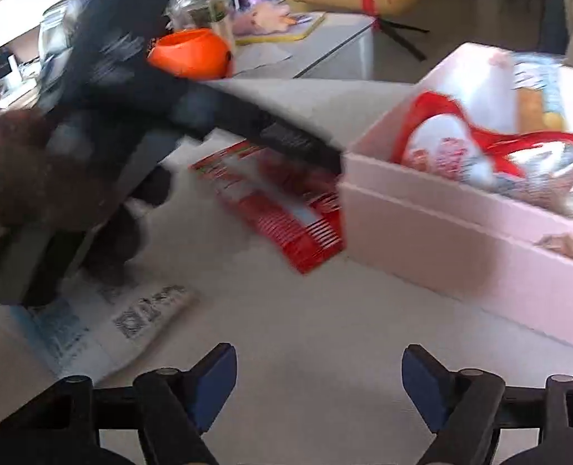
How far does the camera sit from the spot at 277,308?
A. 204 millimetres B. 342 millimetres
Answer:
A
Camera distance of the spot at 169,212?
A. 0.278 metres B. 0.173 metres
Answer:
A
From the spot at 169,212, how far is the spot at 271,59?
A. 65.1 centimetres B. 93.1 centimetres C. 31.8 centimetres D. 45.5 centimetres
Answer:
A
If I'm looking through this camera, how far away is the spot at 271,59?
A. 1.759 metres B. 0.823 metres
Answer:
B
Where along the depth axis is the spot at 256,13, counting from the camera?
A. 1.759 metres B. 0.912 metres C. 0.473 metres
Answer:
B
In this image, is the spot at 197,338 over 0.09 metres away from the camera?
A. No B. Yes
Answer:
B
